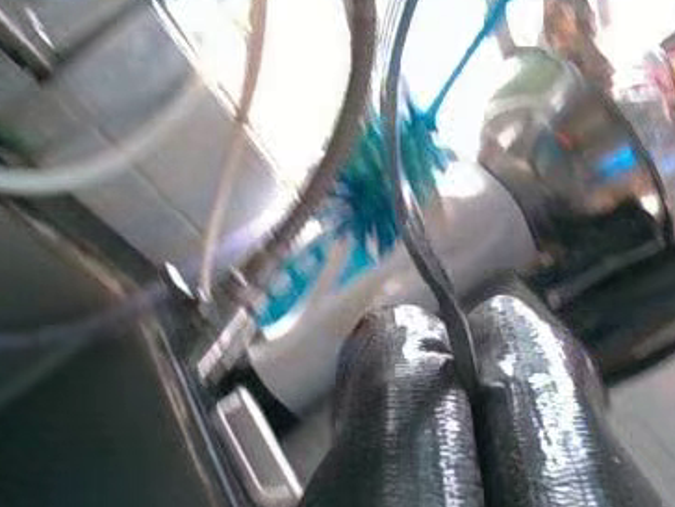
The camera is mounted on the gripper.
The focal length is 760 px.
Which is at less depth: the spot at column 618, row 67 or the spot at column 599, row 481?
the spot at column 599, row 481
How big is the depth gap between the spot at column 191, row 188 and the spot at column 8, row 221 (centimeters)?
around 10.7 centimetres
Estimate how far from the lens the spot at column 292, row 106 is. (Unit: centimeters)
around 59.3 centimetres
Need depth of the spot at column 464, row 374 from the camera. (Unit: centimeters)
around 7.2 centimetres
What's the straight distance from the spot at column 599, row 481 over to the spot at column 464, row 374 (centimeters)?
around 1.8 centimetres
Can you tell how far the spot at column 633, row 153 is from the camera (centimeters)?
around 52.2 centimetres
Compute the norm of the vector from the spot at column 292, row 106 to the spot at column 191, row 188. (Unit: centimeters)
around 10.7 centimetres
